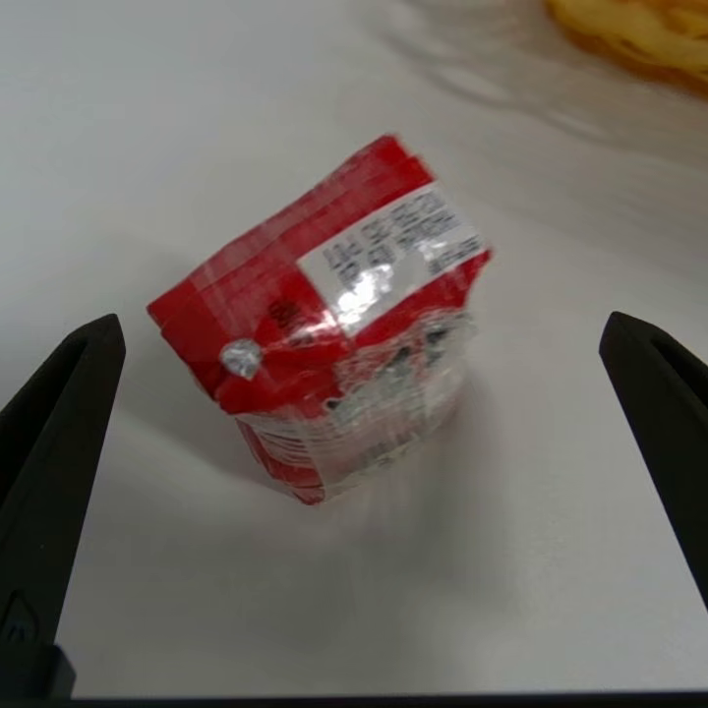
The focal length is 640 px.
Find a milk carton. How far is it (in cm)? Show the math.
Location: (328, 324)
Opposite edges: (227, 414), (472, 227)
Size in the image = sqrt((472 - 227)^2 + (414 - 227)^2) = 308 px
True size: about 4.6 cm
Depth = focal length * true size / size in the image = 640 * 4.6 / 308 = 9.6 cm
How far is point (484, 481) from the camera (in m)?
0.163
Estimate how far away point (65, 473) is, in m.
0.094
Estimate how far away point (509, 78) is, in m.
0.203
